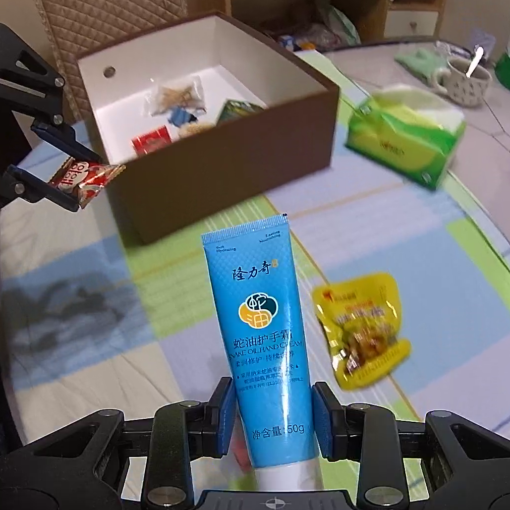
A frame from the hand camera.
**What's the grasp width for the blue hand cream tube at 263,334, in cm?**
about 3.2 centimetres

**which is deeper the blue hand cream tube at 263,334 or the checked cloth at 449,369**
the checked cloth

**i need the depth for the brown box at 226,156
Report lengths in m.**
about 0.348 metres

